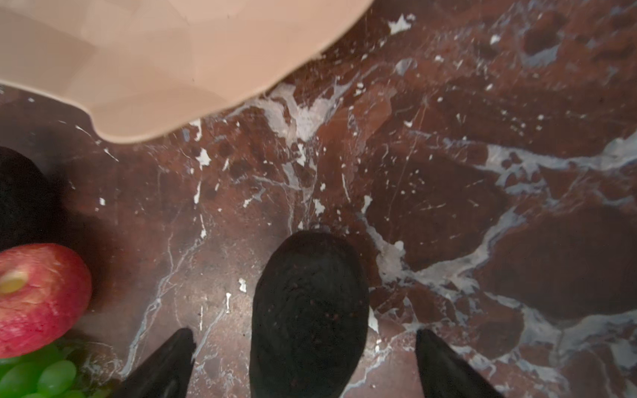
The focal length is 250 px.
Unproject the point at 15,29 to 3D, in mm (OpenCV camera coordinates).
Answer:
(-158, -83, 120)

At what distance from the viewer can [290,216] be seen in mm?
157

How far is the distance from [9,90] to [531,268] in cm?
37.5

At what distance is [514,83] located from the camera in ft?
0.476

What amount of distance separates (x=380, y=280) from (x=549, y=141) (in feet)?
0.374

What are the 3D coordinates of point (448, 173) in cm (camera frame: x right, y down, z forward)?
(7.3, -1.3, 14.8)

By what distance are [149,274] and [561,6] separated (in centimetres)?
28.6

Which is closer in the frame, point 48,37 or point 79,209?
point 48,37

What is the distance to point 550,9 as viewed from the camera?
0.144 metres

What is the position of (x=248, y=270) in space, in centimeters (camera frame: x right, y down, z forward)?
(-4.5, 4.3, 15.9)

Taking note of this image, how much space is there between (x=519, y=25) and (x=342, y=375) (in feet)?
0.623

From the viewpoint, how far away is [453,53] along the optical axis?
148 mm

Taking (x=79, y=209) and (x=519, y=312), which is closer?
(x=519, y=312)

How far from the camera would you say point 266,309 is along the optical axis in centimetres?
10.9

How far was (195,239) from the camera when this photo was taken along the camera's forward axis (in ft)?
0.535

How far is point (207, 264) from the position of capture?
162 millimetres

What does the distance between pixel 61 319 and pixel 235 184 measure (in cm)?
12.2

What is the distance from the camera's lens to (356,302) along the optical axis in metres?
0.110

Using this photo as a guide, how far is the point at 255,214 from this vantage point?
159 millimetres

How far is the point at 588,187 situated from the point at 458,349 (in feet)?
0.344
